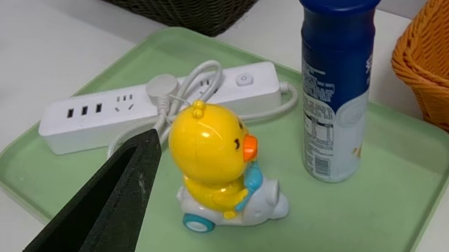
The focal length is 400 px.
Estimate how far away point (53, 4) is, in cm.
58.7
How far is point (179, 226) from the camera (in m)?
0.34
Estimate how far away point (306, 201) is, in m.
0.35
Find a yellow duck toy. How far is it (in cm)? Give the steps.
Position in the image: (212, 142)
Opposite edges: (170, 128), (244, 174)
Span in the image = √((244 − 170)² + (174 − 128)²) = 87 px
Actual span ≈ 5.7 cm
Distance from the camera = focal length × actual span ÷ span in the image = 400 × 5.7 ÷ 87 = 26.2 cm
